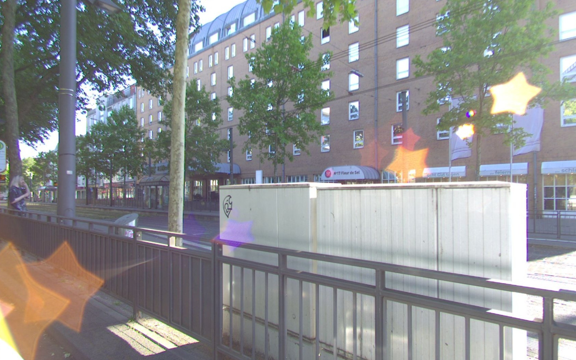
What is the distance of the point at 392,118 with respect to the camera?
30.4 m

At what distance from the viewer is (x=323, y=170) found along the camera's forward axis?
115ft

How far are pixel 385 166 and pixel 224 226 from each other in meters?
17.8

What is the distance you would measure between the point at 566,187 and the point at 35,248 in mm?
28028

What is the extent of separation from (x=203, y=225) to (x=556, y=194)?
74.7ft

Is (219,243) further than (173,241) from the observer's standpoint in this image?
Yes

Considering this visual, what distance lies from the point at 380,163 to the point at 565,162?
12752 mm

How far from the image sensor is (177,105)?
4.19 m

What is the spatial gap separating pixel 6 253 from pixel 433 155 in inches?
1080

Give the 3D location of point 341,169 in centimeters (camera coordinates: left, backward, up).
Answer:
(-472, -3039, 85)

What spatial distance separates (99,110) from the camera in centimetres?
2557

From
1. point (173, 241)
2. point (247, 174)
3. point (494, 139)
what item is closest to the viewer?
point (173, 241)

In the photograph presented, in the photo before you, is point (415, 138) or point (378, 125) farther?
point (378, 125)

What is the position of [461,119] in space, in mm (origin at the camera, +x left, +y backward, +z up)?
(-7066, -14074, 2403)

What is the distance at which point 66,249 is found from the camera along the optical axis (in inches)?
202

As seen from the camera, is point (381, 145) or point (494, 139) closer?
point (494, 139)

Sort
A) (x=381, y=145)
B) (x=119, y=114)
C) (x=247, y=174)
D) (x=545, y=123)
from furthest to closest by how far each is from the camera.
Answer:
(x=247, y=174)
(x=119, y=114)
(x=381, y=145)
(x=545, y=123)

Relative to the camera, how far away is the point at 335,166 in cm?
3416

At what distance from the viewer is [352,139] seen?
108 feet

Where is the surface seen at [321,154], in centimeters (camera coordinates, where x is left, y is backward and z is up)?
(-341, -3534, 255)

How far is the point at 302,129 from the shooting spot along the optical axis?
19.3 metres

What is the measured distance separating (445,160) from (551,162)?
21.5 feet

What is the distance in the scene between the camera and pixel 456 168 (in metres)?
26.6
